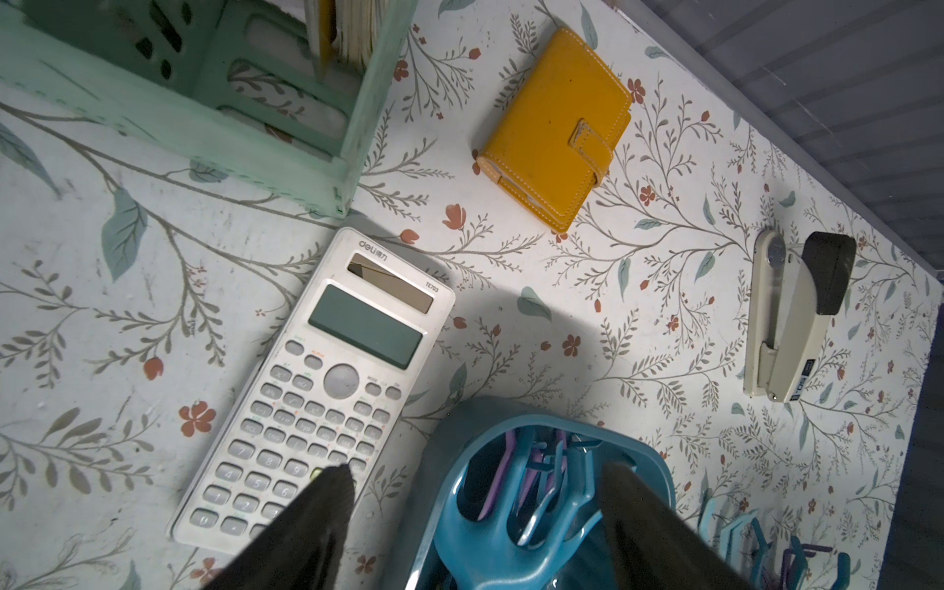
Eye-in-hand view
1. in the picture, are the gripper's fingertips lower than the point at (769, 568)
No.
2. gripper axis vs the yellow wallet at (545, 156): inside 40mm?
No.
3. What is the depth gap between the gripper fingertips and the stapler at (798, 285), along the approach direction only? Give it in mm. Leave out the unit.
200
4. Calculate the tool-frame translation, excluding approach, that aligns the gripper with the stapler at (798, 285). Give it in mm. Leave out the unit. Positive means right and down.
(288, 37)
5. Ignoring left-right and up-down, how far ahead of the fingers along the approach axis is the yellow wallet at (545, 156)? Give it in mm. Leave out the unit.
165
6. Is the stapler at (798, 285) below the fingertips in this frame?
No.
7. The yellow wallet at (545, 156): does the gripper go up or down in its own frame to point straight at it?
up
